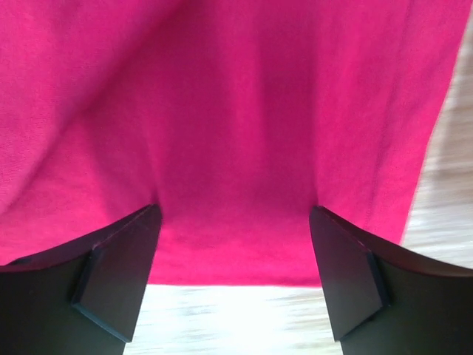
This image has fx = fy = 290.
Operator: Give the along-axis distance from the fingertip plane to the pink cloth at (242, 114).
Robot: About 0.022m, forward only.
